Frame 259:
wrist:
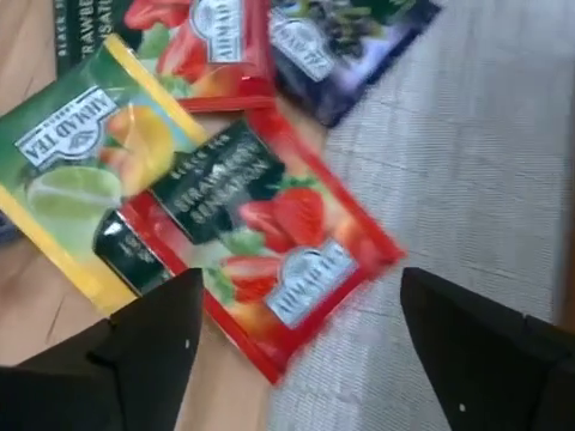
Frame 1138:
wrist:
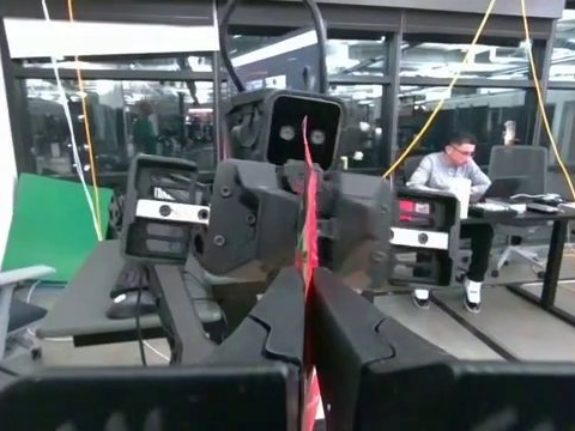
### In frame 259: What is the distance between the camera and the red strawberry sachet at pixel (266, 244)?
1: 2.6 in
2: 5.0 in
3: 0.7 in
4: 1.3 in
2

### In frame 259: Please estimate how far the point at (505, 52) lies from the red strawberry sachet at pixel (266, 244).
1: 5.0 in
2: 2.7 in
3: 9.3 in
1

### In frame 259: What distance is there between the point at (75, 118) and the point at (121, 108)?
0.6 in.

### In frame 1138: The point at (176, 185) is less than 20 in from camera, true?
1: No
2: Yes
2

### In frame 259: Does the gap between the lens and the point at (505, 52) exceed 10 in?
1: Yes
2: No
2

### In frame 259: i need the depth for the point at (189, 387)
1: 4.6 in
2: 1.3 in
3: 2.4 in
1

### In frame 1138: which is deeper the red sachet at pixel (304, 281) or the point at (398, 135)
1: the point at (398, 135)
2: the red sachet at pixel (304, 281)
1

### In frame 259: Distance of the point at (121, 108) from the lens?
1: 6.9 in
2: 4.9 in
2

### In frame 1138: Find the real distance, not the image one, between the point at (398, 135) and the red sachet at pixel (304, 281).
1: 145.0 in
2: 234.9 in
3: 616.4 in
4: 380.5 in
1

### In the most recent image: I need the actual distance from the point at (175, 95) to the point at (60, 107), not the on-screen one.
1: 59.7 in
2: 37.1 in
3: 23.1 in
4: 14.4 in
2

